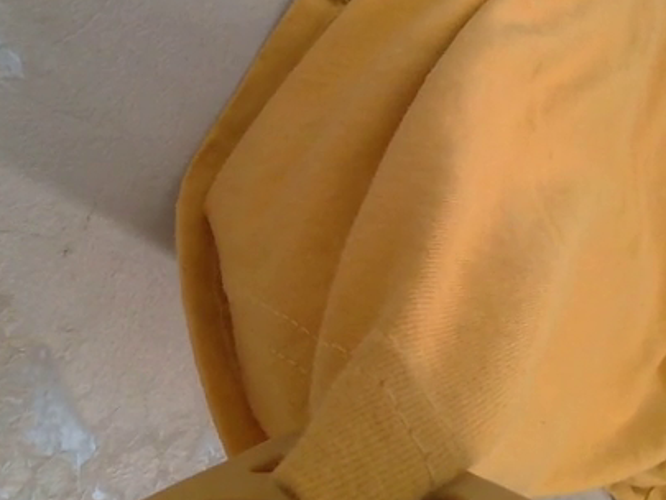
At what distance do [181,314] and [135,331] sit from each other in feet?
0.05

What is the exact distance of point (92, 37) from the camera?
183mm

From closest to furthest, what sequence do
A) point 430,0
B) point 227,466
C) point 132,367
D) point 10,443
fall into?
point 227,466 < point 10,443 < point 132,367 < point 430,0

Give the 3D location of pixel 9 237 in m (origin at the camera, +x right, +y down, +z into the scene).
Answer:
(-0.086, -0.003, 0.166)

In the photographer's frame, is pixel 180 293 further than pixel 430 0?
No

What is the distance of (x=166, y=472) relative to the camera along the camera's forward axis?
0.19 m

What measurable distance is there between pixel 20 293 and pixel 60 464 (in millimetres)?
48

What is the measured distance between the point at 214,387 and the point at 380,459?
12.4 centimetres

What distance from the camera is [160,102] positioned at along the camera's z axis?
0.20 m

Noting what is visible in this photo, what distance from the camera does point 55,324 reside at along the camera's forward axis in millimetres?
174

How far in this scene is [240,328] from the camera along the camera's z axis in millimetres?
182

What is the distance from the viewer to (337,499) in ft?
0.23

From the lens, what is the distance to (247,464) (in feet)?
0.26

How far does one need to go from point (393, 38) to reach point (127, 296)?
0.385 ft

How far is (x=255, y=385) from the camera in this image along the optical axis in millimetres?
178

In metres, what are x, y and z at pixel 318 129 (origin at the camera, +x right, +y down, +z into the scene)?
(-0.005, -0.037, 0.196)

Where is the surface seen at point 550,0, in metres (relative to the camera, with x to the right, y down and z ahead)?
(0.082, -0.095, 0.240)

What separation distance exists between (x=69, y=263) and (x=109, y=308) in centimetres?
1.7

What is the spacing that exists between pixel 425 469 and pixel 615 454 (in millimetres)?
281

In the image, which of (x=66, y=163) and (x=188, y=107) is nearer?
(x=66, y=163)

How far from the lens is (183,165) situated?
0.662 feet

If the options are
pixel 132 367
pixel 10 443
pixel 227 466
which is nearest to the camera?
pixel 227 466

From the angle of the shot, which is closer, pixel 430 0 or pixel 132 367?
pixel 132 367
